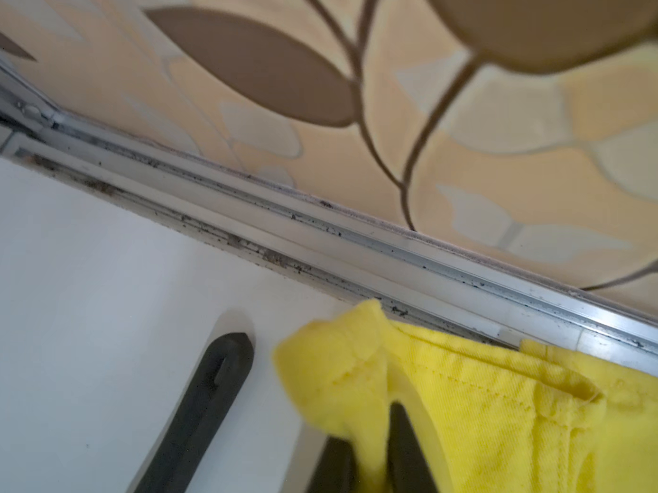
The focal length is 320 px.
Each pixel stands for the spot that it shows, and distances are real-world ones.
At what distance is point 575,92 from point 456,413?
5.55 inches

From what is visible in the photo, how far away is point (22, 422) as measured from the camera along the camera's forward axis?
217mm

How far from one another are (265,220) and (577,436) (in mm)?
244

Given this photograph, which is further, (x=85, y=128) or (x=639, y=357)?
(x=85, y=128)

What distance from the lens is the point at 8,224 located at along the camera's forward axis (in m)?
0.271

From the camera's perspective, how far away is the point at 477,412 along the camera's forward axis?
0.496 feet

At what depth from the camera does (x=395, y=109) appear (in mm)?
140

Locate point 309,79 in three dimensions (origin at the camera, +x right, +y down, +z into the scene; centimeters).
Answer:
(-0.8, -7.3, 15.1)

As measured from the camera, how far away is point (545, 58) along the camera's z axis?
0.089 meters

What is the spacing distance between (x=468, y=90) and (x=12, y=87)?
424mm

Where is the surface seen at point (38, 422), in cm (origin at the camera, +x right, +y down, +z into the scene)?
(-16.9, 9.7, 21.5)

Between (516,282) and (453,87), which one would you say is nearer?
(453,87)

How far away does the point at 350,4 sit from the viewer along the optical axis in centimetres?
10.7

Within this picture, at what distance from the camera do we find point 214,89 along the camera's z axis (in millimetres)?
201

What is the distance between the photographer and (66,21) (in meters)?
0.211

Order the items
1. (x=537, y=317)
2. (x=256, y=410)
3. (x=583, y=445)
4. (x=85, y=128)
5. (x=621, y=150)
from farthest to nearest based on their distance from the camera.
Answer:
(x=85, y=128), (x=537, y=317), (x=256, y=410), (x=583, y=445), (x=621, y=150)

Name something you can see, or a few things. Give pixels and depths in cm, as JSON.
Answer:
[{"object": "frame rail", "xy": [396, 247], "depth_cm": 24.5}, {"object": "dark tool handle", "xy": [195, 424], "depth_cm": 17.7}]

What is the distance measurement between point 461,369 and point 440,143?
0.355ft
